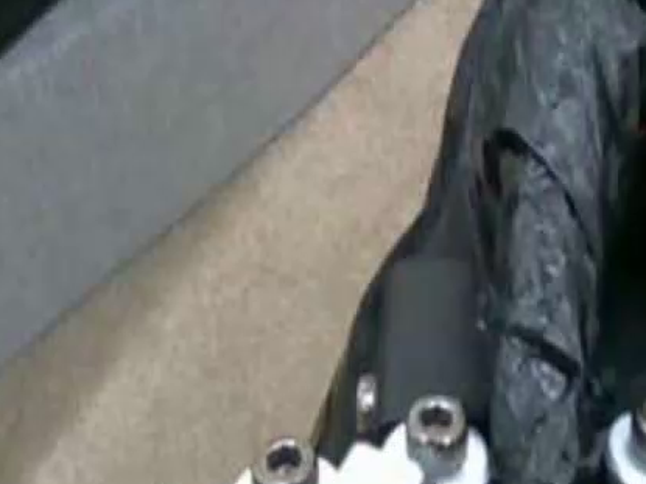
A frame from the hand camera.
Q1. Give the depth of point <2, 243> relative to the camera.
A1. 523 mm

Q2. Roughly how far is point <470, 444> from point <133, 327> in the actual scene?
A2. 529 mm

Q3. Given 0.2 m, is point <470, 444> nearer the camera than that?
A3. Yes

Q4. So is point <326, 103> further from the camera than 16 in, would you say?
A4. Yes

